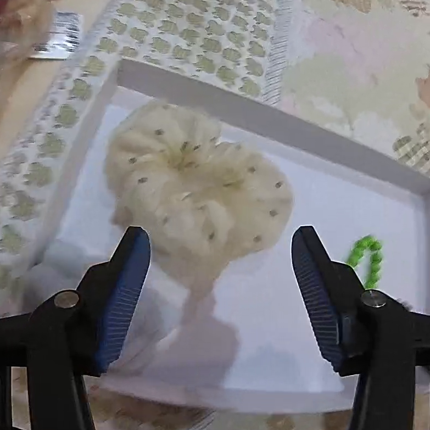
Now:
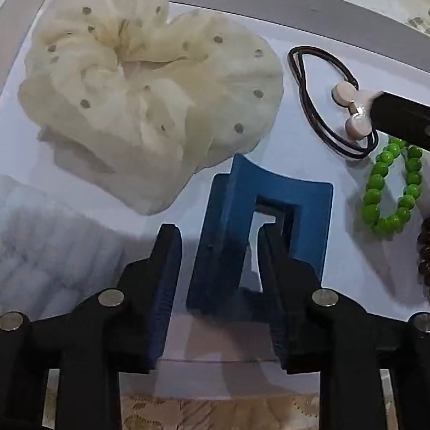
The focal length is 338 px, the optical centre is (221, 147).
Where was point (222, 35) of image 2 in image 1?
[255, 166]
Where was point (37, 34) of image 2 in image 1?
[114, 136]
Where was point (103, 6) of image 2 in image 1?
[172, 130]
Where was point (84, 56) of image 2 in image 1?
[166, 182]
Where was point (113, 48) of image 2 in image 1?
[179, 169]
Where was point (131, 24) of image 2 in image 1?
[190, 147]
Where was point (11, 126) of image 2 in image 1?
[88, 207]
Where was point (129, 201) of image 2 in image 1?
[175, 277]
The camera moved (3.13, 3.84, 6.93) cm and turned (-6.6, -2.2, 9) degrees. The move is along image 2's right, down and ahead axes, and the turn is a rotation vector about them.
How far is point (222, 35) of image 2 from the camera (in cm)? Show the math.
Match in image 1: (255, 166)
Lens distortion: too large to triangulate
Depth by eye ≈ 16.2 cm
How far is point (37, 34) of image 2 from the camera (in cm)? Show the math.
Match in image 1: (114, 136)
Lens distortion: too large to triangulate
Depth by eye ≈ 14.5 cm
